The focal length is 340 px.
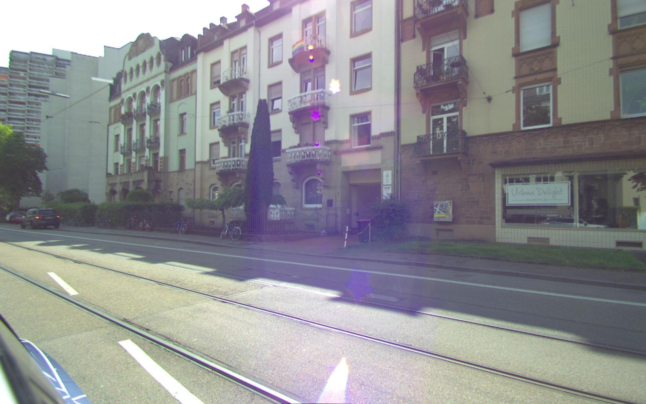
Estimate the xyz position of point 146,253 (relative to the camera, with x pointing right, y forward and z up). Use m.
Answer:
(-6.37, 12.47, -1.89)

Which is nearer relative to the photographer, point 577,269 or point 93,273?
point 93,273

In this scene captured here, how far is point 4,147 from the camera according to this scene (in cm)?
4639

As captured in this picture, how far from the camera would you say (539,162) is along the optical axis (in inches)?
560

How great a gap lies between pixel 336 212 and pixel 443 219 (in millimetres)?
6533

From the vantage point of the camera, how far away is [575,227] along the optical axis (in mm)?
13897

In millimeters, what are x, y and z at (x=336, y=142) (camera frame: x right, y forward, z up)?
(1149, 21087, 3536)

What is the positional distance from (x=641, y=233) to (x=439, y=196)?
303 inches

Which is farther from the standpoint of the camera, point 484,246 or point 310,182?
point 310,182

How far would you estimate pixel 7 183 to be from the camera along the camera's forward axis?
45602 mm

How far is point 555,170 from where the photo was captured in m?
14.4

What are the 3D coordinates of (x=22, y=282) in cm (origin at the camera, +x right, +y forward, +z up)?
(-621, 704, -166)

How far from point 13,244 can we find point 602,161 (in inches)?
1011

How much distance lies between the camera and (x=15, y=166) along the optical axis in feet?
148

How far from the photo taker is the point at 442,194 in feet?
56.8

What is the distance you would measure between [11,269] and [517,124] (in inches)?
746

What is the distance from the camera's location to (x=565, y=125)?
46.5 ft

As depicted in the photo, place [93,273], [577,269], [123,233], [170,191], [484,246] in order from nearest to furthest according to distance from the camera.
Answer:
1. [93,273]
2. [577,269]
3. [484,246]
4. [123,233]
5. [170,191]

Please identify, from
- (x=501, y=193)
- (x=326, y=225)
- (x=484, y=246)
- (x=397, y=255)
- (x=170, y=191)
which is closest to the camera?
(x=397, y=255)

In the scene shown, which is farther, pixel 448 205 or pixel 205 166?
pixel 205 166

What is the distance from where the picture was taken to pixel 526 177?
15732 millimetres

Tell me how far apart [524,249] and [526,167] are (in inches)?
197

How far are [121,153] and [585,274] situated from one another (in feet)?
141
